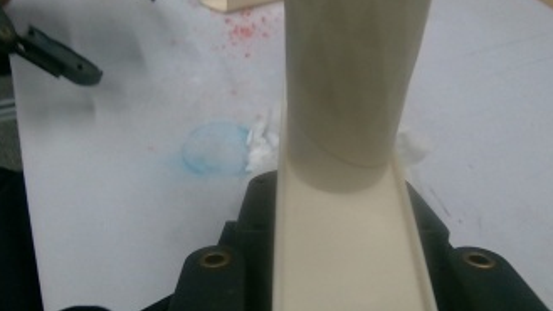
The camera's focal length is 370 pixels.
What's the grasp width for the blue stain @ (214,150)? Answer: 3.9 cm or so.
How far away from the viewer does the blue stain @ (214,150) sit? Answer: Approximately 22.2 cm.
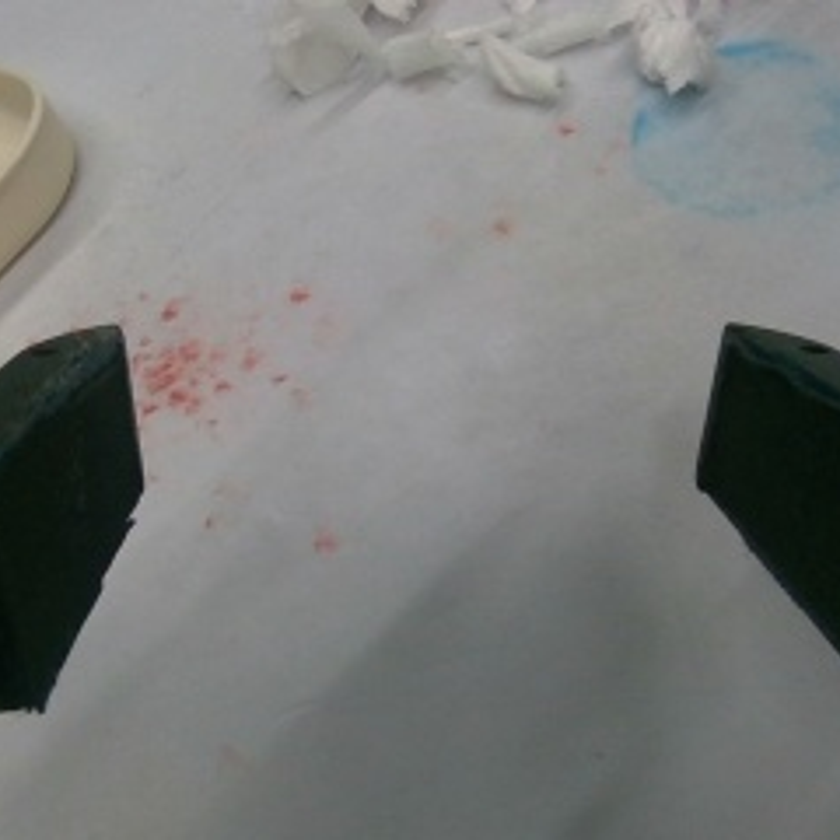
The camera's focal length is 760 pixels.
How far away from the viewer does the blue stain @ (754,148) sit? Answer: Approximately 15.0 cm.
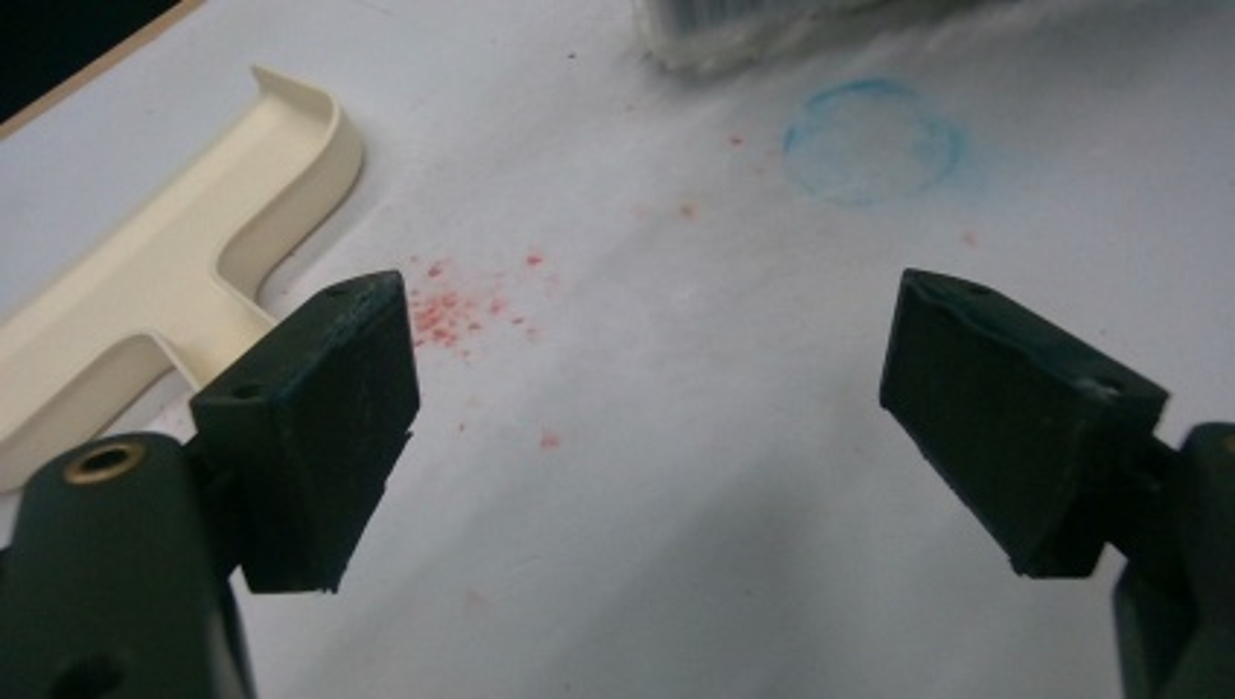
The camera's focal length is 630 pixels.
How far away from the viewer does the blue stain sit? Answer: Approximately 17.2 cm.
